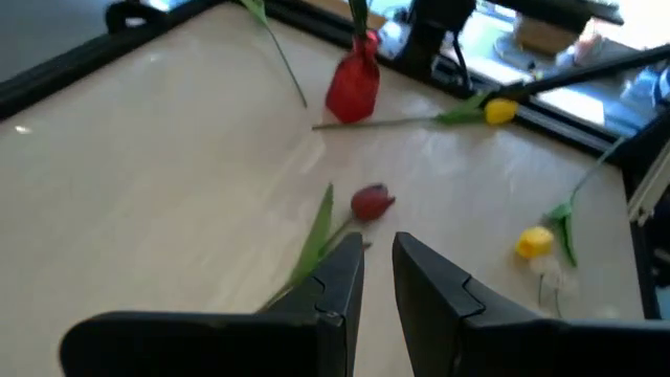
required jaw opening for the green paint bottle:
Not in this picture
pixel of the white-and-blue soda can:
Not visible
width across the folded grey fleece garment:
No folded grey fleece garment visible
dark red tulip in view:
Yes
